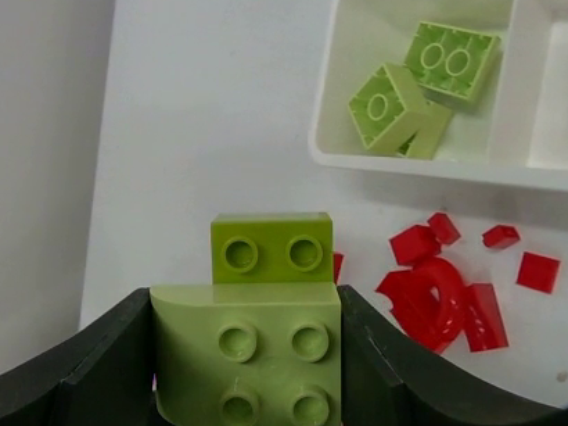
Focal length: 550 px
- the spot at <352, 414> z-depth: 121 mm
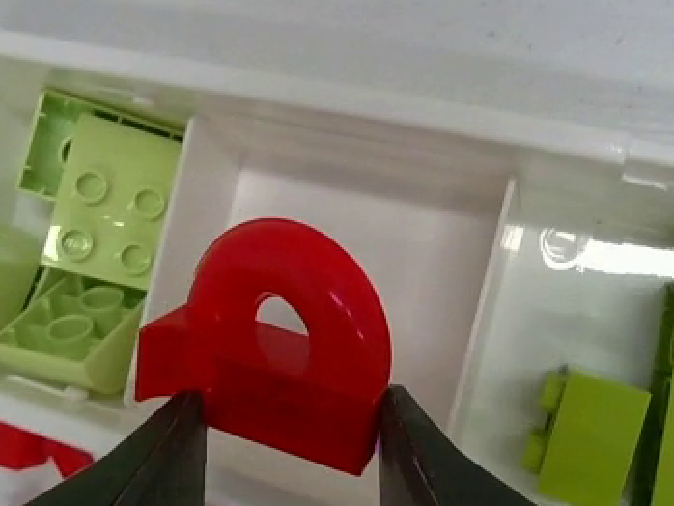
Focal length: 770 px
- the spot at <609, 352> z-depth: 210 mm
